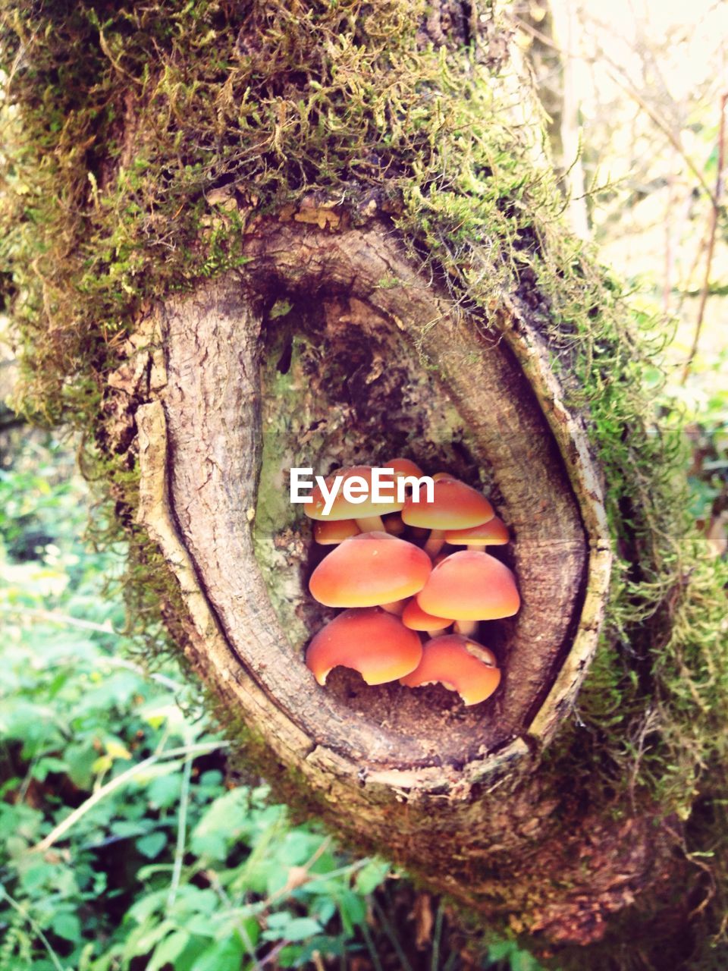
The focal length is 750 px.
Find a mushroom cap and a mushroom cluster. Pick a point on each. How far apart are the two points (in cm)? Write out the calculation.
Mushroom cap: at (370, 571), depth ≈ 24.2 cm
Mushroom cluster: at (411, 586), depth ≈ 24.5 cm
Gap in the image plane ≈ 1.4 cm
Depth gap = 24.5 - 24.2 = 0.3 cm
Straight-line distance = √(gap in the image plane² + depth gap²) = √(1.4² + 0.3²) = 1.4 cm
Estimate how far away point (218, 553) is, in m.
0.228
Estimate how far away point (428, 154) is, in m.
0.219
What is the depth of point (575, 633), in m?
0.233
